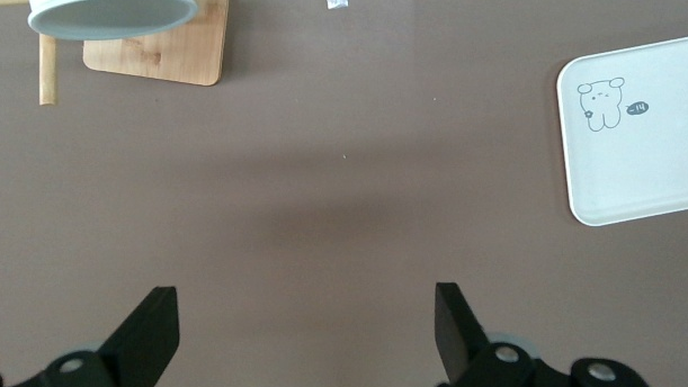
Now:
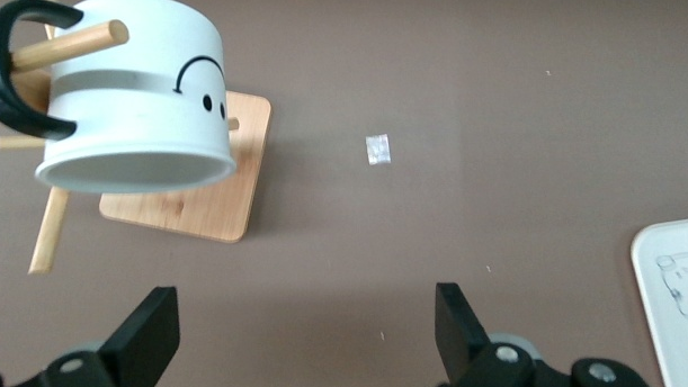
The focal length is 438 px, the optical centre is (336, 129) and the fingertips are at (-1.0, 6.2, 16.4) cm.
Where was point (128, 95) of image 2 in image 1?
out of view
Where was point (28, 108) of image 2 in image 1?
out of view
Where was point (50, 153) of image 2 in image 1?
[34, 3]
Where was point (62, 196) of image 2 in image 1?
[51, 42]
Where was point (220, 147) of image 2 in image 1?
out of view
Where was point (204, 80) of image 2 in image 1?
out of view
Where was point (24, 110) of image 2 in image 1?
out of view
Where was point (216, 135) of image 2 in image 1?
out of view
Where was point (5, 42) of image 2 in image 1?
out of view
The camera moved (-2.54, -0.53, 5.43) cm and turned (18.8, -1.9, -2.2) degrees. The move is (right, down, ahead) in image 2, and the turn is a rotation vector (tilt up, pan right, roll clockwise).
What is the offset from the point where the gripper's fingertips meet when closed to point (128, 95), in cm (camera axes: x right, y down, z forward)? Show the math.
Match in image 1: out of view, so can't triangulate
Depth ~ 20.0 cm
Right of the camera = (x - centre x) * depth / focal length = (128 - 336) * 20.0 / 438 = -9.5 cm
Down from the camera = (y - centre y) * depth / focal length = (95 - 129) * 20.0 / 438 = -1.6 cm
Offset = (right, down, depth) - fingertips = (-9.5, -1.6, 20.0) - (-1.0, 6.2, 16.4) = (-8.5, -7.8, 3.6) cm
Between the fingers? no
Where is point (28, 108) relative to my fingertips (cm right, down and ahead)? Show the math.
Match in image 1: out of view, so can't triangulate
Depth ~ 17.8 cm
Right of the camera ~ -12.7 cm
Down from the camera ~ -0.9 cm
Offset = (right, down, depth) - fingertips = (-12.7, -0.9, 17.8) - (-1.0, 6.2, 16.4) = (-11.7, -7.1, 1.4) cm
Between the fingers? no
